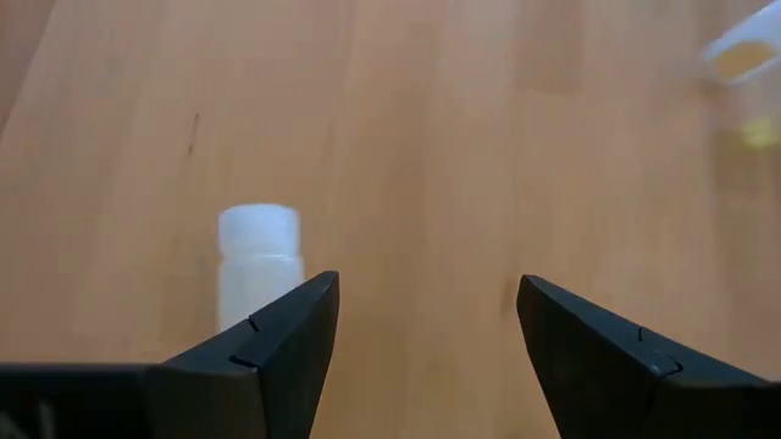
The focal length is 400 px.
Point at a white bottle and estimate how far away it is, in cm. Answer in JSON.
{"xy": [261, 268], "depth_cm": 15.8}
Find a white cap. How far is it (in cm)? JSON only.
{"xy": [259, 226], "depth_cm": 15.8}
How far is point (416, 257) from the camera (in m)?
0.197
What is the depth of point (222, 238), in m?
0.163
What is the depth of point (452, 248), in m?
0.202
